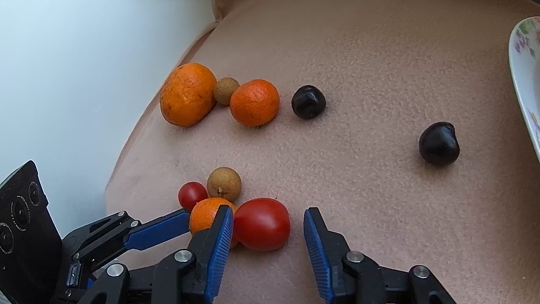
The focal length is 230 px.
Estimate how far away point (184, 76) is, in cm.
21.6
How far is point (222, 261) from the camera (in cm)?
8.9
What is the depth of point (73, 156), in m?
0.28
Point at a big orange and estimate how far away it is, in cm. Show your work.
Location: (255, 101)
Edge pixels: (231, 114), (278, 92)
Size in the image = sqrt((278 - 231)^2 + (114 - 92)^2) = 52 px
Real size ≈ 4.1 cm
Distance = focal length * real size / size in the image = 230 * 4.1 / 52 = 18.1 cm
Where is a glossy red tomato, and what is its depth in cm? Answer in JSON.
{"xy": [261, 222], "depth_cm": 11.9}
